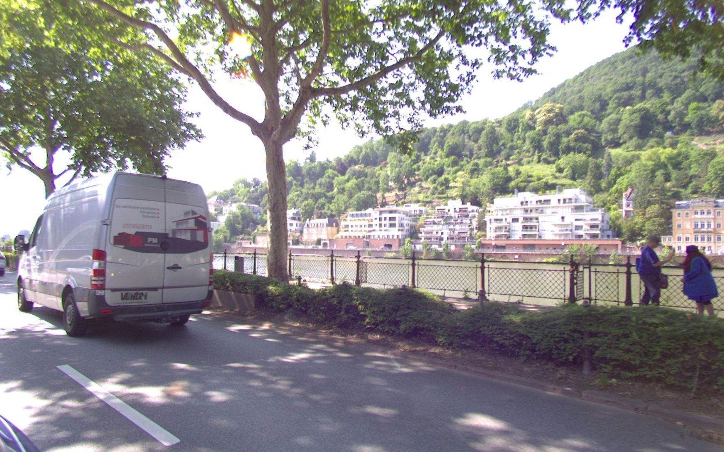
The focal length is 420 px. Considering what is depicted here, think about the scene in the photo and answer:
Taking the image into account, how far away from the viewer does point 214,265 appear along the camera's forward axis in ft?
21.3

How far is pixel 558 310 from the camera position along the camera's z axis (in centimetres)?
1019

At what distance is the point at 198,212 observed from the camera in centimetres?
635

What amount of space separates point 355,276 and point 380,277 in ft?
6.39

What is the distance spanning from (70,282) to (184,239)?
2079mm

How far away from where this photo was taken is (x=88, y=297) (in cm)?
602

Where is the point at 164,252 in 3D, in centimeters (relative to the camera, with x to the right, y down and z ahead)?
(-281, 37, 590)

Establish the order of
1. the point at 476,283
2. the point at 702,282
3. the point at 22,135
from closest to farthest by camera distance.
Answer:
the point at 702,282 → the point at 476,283 → the point at 22,135

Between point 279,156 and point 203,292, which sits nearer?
point 203,292

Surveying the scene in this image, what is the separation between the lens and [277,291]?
896 cm

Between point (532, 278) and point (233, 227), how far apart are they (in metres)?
7.79

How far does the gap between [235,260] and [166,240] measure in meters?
1.29

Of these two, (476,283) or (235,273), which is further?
(476,283)

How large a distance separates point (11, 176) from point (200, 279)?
3729cm

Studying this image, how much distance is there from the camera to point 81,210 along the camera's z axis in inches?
262

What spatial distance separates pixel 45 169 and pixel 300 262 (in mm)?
20806

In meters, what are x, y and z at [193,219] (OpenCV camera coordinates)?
(-2.56, -0.10, 6.29)

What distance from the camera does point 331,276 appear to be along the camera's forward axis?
16218 mm

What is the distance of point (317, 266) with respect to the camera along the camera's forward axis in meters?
16.9

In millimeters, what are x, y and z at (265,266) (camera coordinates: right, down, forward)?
(-2866, 1161, 12389)

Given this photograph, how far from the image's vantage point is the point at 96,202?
6325 millimetres

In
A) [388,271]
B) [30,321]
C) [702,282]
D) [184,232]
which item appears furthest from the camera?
[388,271]

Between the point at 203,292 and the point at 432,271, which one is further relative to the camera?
the point at 432,271
